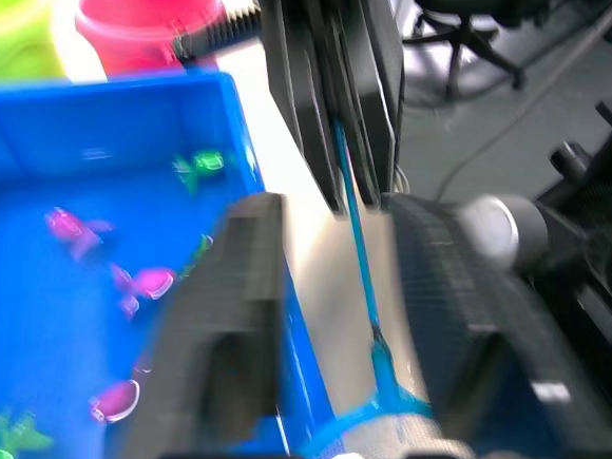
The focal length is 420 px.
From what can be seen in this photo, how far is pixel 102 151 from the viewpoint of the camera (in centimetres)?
29.1

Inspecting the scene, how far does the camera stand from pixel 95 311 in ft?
0.79

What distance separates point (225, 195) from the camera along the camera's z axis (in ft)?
0.98

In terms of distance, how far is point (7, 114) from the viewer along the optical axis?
0.26 metres

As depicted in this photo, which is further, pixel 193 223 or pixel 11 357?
pixel 193 223

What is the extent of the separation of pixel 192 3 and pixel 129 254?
21.7 cm

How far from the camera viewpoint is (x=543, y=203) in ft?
1.51

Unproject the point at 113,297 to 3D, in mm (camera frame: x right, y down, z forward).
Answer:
(-115, 40, 246)

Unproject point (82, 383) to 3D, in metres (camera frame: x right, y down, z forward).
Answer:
(-0.118, 0.082, 0.219)

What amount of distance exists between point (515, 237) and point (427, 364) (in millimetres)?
401

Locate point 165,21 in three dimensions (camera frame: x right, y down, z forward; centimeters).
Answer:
(-11.9, -17.6, 34.7)

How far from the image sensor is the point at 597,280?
363 mm

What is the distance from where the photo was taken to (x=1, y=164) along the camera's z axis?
279mm

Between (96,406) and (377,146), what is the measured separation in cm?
19.7

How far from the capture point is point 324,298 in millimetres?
272

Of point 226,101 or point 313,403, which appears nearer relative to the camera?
point 313,403

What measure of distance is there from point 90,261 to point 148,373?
0.23 m

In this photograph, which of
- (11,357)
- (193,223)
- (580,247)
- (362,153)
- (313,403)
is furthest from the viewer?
(580,247)

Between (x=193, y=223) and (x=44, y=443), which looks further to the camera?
(x=193, y=223)

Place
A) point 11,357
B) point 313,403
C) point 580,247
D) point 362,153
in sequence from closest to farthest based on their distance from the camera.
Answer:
point 362,153 → point 313,403 → point 11,357 → point 580,247

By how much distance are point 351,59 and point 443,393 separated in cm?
7.9

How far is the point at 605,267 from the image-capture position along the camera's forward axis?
14.07 inches

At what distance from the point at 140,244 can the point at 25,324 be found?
77mm
